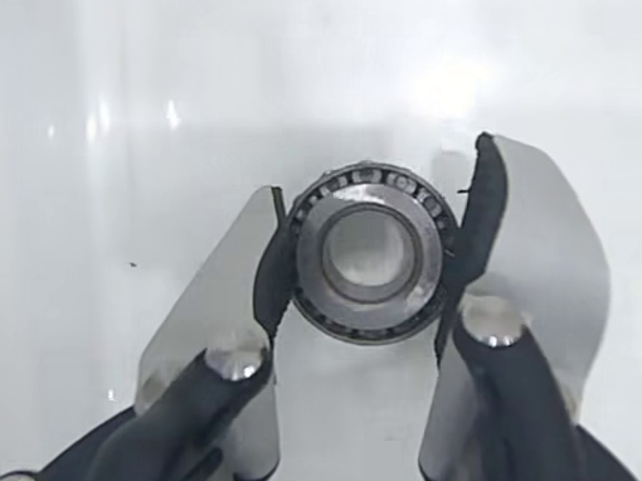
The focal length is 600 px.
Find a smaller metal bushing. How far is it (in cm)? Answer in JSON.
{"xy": [370, 231], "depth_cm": 11.8}
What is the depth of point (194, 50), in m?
0.137
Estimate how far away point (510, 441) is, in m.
0.070
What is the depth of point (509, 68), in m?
0.132
